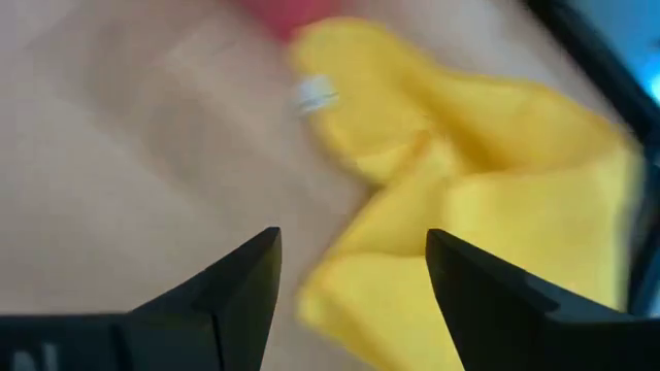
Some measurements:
measured depth of the white care tag located at <317, 93> ... 21.0 centimetres
depth of the yellow towel located at <496, 165> ... 20.5 centimetres
grip width for the white care tag located at <317, 93> ... 2.4 centimetres
the yellow towel located at <496, 165>–the white care tag located at <317, 93> distance ... 12.0 centimetres
